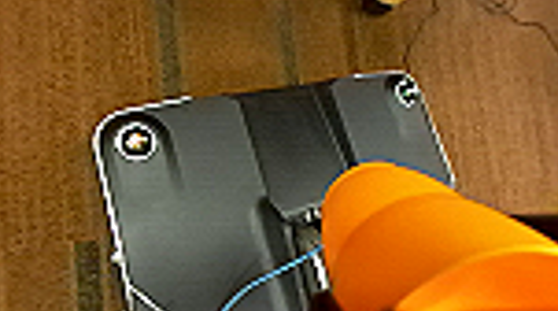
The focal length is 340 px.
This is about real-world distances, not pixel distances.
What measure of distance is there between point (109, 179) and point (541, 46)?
1.733 meters

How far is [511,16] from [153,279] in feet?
5.324

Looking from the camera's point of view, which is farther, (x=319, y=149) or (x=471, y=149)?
(x=471, y=149)

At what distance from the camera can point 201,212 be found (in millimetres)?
494

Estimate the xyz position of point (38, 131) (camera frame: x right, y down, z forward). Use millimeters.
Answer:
(-479, -48, 671)

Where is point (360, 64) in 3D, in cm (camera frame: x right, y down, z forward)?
(25.0, -27.8, 103.6)

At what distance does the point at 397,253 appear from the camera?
12.5 centimetres

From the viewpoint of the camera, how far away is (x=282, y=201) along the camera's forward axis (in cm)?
57.4

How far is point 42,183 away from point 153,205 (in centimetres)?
34.2

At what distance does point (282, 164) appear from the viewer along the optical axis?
1.947 feet

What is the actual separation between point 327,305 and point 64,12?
83.8 centimetres

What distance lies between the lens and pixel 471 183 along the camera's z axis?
1.154m

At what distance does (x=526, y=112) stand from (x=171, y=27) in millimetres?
1354

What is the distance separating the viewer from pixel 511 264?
128 millimetres

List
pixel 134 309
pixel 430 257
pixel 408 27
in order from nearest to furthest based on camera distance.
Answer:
1. pixel 430 257
2. pixel 134 309
3. pixel 408 27

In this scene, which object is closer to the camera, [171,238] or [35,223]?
[171,238]

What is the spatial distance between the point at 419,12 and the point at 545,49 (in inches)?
28.03

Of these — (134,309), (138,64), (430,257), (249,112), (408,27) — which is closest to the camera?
(430,257)

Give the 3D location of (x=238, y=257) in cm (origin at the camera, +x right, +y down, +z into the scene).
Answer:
(-6.2, 15.5, 50.6)

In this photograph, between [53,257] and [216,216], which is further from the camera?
[53,257]

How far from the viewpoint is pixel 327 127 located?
2.139 ft

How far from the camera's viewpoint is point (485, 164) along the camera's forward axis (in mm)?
1198

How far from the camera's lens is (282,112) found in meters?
0.635
